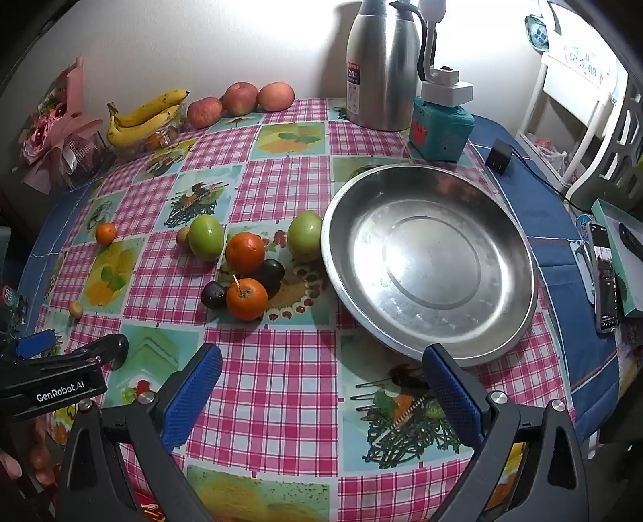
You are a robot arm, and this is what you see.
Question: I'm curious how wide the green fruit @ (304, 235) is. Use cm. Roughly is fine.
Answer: 3 cm

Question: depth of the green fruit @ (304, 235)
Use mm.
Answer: Roughly 216 mm.

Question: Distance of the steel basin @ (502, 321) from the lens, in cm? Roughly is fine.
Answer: Maybe 19 cm.

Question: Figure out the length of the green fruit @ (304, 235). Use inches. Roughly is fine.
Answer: around 2 in

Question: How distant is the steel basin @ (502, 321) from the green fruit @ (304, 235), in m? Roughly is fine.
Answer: approx 0.21 m

